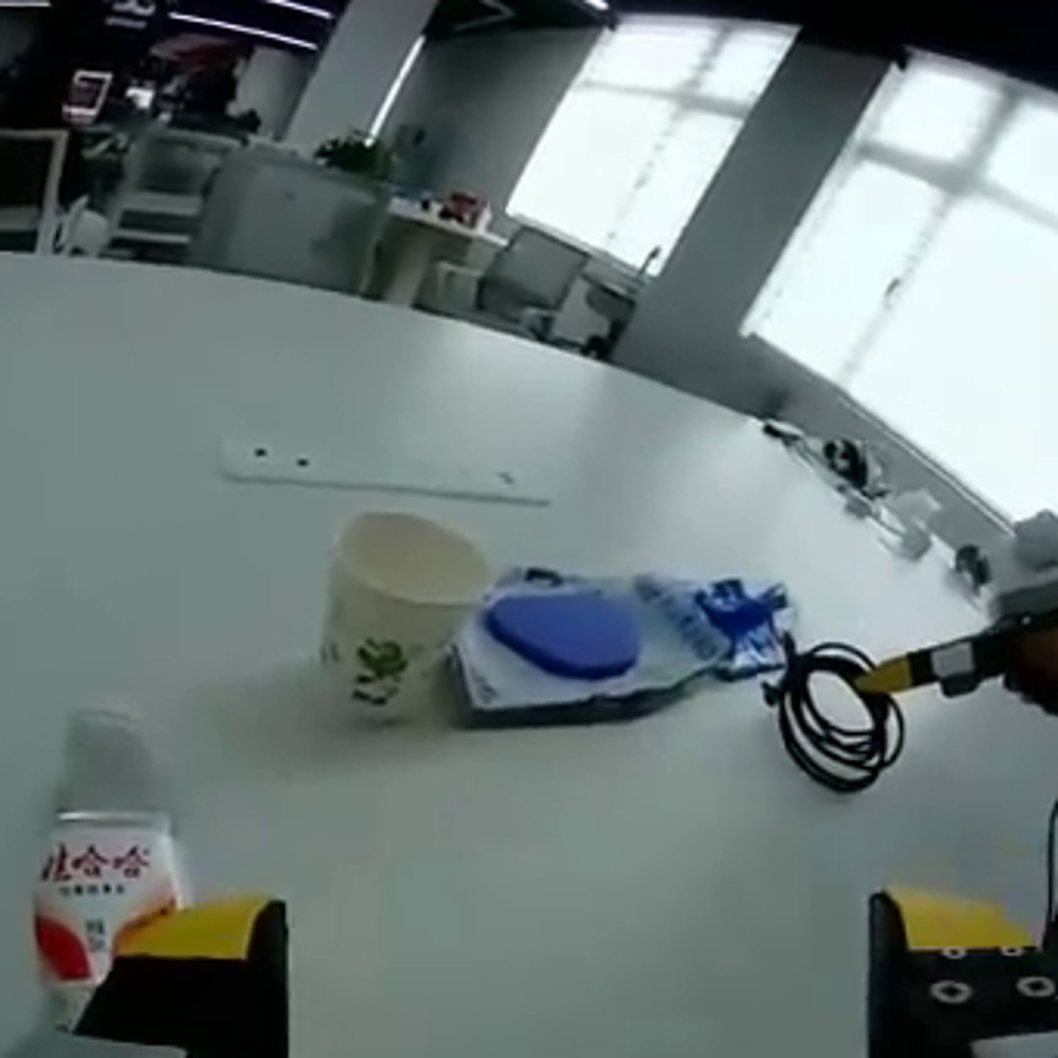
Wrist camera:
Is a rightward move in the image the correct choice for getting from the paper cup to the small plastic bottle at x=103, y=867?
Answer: No
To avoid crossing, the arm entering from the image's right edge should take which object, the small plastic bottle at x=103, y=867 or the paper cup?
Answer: The paper cup
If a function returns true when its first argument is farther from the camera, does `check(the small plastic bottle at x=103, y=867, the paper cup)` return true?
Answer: No
